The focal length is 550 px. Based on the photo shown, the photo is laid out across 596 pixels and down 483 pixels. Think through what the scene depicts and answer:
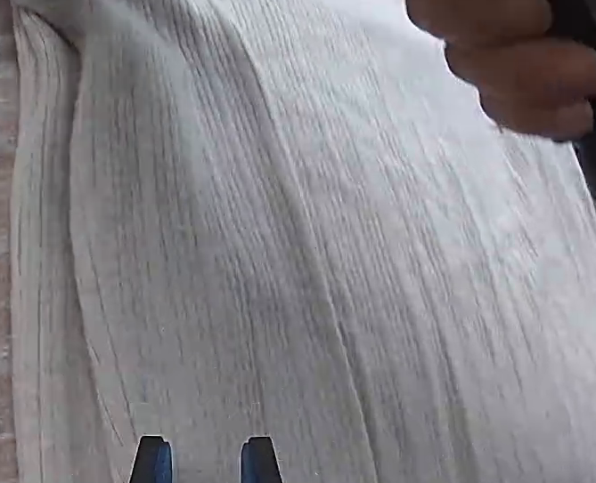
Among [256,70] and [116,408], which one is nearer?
[116,408]

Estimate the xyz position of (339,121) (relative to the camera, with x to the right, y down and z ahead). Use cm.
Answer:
(2.0, -5.5, 25.1)

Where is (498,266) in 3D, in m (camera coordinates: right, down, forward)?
(0.097, 0.010, 0.255)

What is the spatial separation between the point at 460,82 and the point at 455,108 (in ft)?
0.093

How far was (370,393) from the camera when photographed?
18.5 cm

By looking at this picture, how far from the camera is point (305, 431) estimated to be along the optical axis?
6.55 inches

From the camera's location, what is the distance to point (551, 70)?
101 mm

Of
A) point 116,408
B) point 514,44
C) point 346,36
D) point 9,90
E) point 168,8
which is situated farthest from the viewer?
point 346,36

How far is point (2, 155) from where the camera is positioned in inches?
6.69

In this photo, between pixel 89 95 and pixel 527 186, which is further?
pixel 527 186

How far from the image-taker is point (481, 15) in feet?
0.335

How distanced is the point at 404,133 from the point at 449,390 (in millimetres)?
131

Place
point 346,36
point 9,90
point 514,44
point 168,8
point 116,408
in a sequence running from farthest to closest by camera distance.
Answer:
point 346,36, point 168,8, point 9,90, point 116,408, point 514,44

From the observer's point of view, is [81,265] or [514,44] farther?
[81,265]

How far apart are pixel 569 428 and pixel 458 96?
0.193 metres

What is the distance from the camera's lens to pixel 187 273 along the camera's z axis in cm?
17.5

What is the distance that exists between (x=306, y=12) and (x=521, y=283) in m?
0.183

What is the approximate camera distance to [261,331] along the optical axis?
17.7 cm

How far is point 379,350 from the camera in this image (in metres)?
0.196

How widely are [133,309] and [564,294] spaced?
22.7 centimetres

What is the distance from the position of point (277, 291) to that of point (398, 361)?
0.174 ft

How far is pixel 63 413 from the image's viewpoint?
0.138 m

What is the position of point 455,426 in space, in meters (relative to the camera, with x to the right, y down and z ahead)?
(0.061, 0.067, 0.194)
